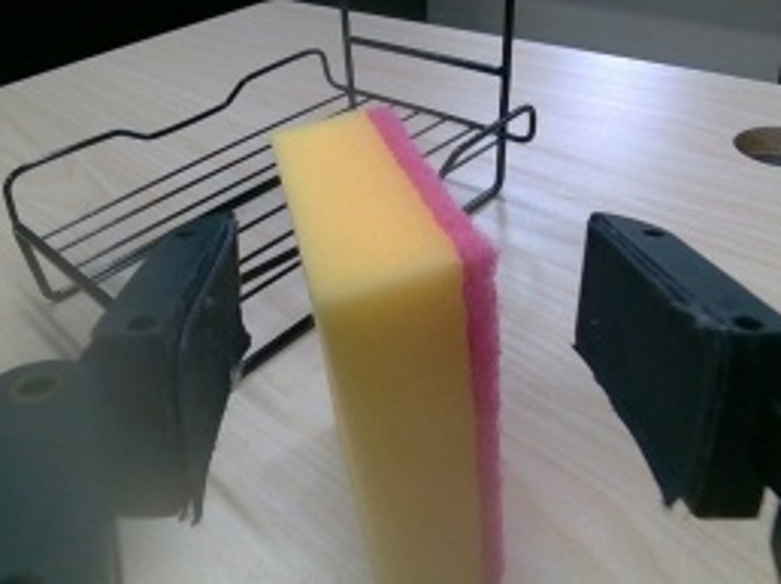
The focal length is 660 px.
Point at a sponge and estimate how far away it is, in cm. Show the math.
Pixel: (388, 298)
Edges: (329, 368), (494, 330)
Size in pixels = √((494 - 329)² + (368 - 330)²) = 169 px
Real size ≈ 3.0 cm
Depth = focal length × real size / size in pixels = 660 × 3.0 / 169 = 11.7 cm
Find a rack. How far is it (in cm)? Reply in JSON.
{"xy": [152, 183], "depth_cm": 38.4}
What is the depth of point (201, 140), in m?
0.429
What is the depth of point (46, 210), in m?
0.373
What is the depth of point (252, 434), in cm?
22.1
